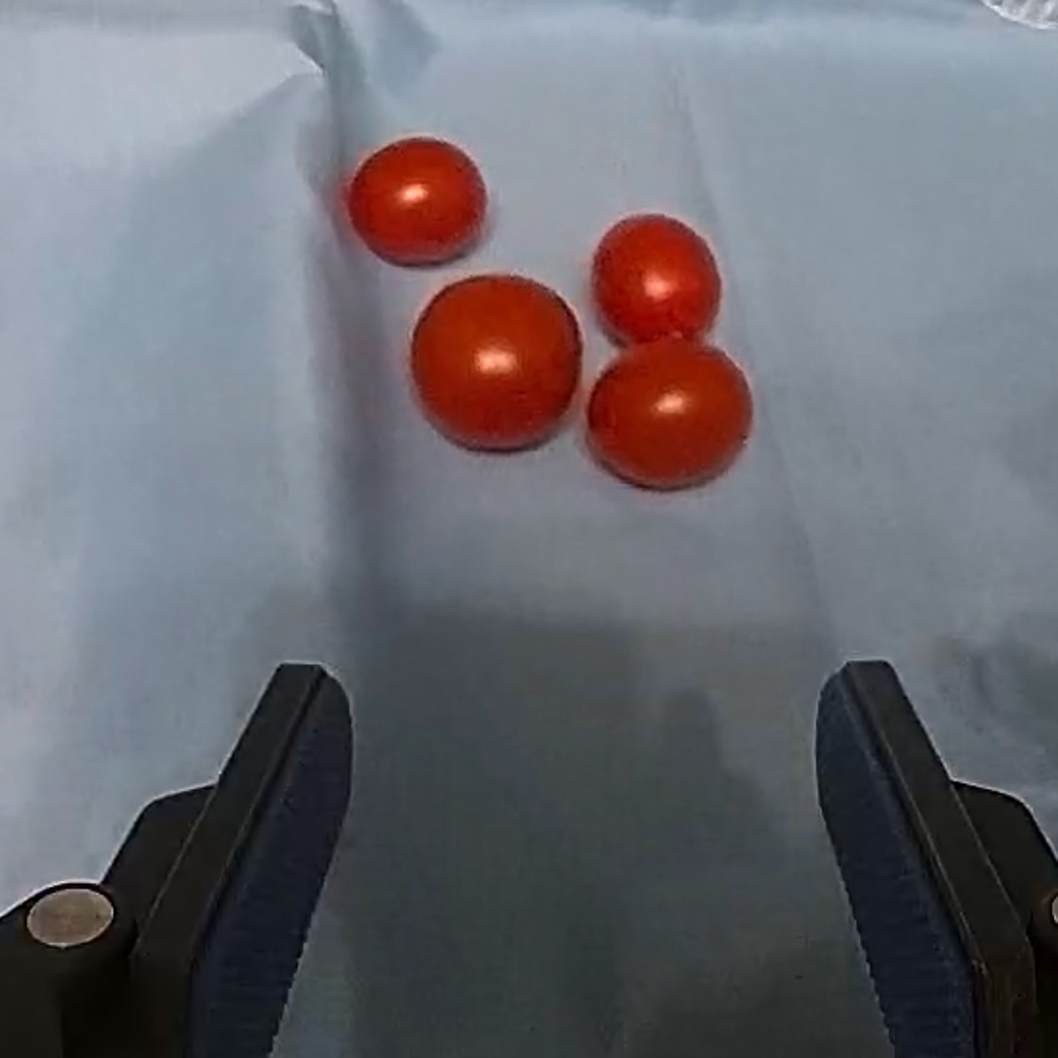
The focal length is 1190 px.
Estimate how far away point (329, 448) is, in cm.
17.6
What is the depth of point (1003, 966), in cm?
7.2
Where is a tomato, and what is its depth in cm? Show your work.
Pixel: (490, 346)
Endpoints: (495, 275), (495, 450)
Size in pixels = 450 - 275 = 175 px
True size ≈ 3.1 cm
Depth = focal length · true size / size in pixels = 1190 · 3.1 / 175 = 21.1 cm
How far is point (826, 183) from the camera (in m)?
0.290
